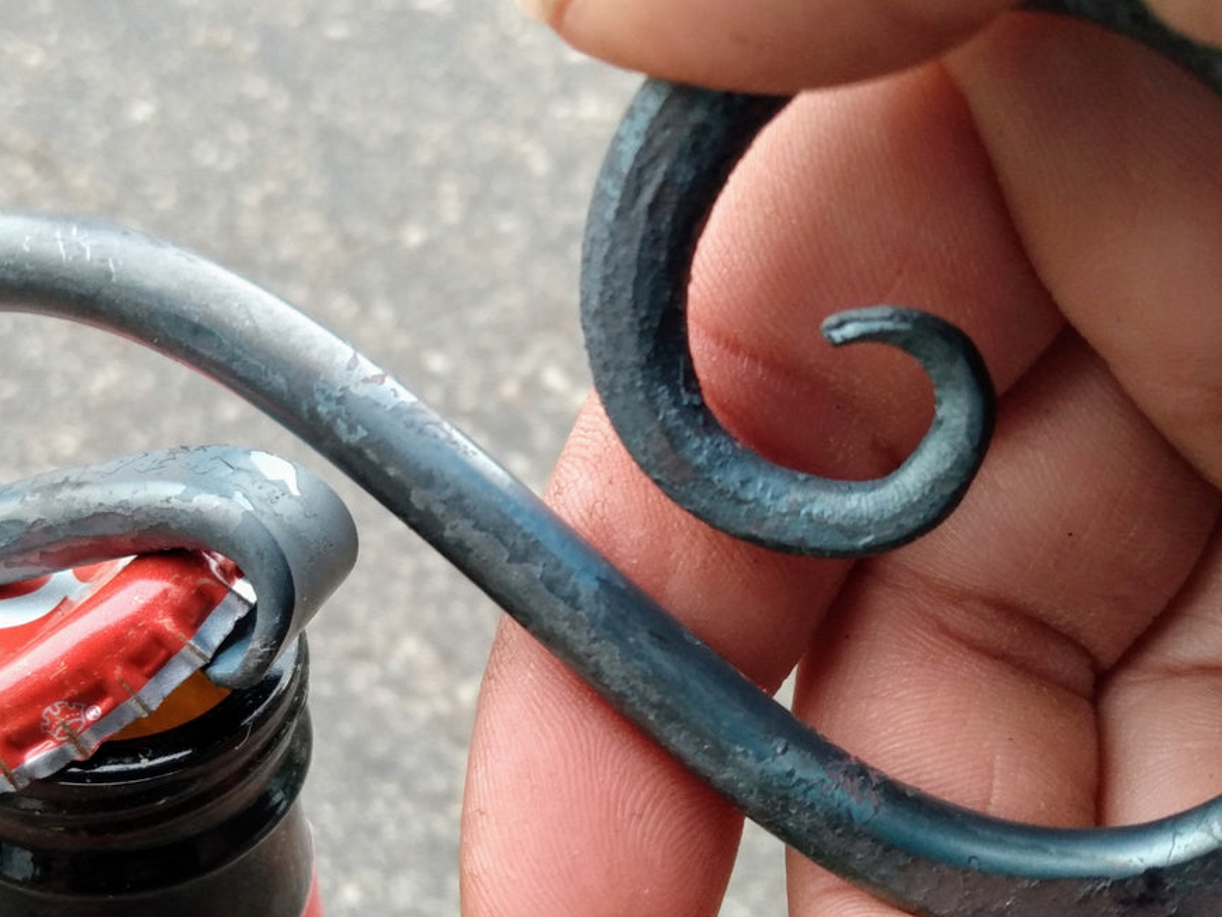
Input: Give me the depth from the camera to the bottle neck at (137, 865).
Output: roughly 20.1cm
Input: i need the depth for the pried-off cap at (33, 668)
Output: roughly 18.8cm
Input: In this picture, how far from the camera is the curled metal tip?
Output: roughly 20.6cm
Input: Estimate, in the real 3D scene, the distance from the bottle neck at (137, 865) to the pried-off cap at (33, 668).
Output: roughly 2.0cm
